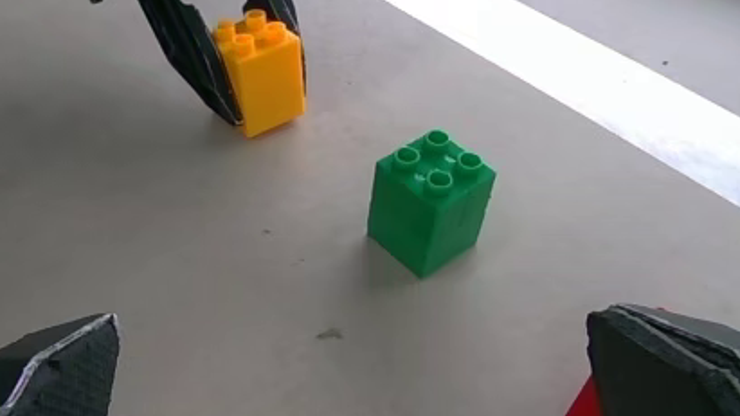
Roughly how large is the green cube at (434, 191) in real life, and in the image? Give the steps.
Physical size ≈ 4.6 cm
Edges: (387, 251), (467, 151)
Size in the image = √((467 − 387)² + (251 − 151)²) = 128 px
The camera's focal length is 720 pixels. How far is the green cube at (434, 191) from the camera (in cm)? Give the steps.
Depth = focal length × physical size ÷ size in the image = 720 × 4.6 ÷ 128 = 25.9 cm
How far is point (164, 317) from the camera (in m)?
0.25
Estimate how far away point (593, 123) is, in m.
0.32
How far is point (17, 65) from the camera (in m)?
0.34
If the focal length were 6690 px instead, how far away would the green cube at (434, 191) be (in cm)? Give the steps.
Depth = focal length × physical size ÷ size in the image = 6690 × 4.6 ÷ 128 = 240.4 cm
